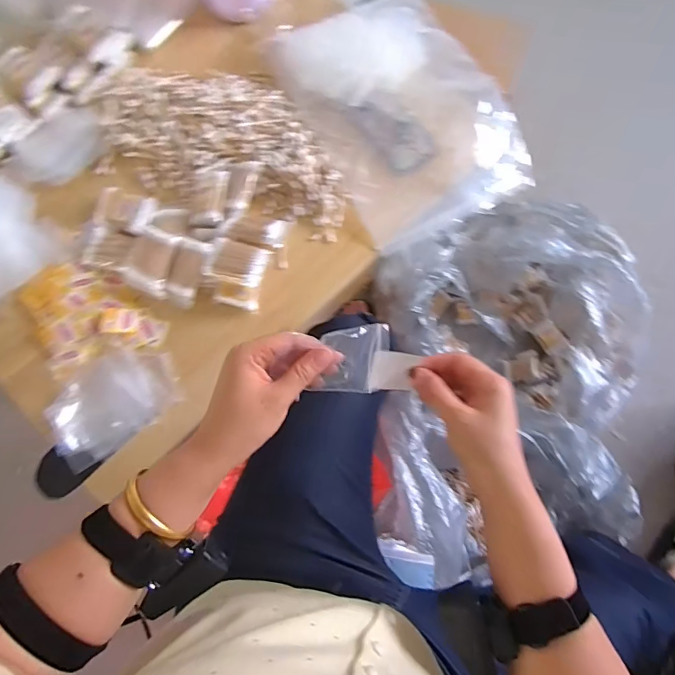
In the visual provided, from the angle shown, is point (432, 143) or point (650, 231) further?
point (650, 231)

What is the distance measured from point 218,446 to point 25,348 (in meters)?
0.437

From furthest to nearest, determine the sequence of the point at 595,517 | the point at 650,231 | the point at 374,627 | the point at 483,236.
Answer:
the point at 650,231, the point at 483,236, the point at 595,517, the point at 374,627

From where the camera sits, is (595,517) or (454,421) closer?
(454,421)

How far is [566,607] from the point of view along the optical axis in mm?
297

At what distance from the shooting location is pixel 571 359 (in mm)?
1006

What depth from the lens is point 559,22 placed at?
1488 mm

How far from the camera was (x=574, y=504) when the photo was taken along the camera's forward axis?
2.931 feet

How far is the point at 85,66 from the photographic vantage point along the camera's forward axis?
2.249 feet

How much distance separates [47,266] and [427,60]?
0.620m

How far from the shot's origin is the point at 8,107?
0.644 m

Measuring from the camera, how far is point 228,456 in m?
0.335

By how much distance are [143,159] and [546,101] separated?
146.3cm

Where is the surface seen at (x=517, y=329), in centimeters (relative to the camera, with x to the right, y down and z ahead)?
(46.3, -1.6, 112.8)

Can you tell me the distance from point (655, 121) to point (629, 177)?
162 millimetres

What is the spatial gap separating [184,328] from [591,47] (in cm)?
161.3

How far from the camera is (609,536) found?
2.961 ft

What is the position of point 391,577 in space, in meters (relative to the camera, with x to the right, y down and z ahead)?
(0.063, 0.276, 0.490)

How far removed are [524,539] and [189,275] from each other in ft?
1.624

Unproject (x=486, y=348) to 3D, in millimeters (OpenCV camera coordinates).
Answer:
(373, 30, 1093)

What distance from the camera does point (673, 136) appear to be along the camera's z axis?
1319mm

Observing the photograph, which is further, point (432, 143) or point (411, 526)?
point (411, 526)

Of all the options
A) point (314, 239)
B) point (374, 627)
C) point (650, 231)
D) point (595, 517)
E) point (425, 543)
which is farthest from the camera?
point (650, 231)
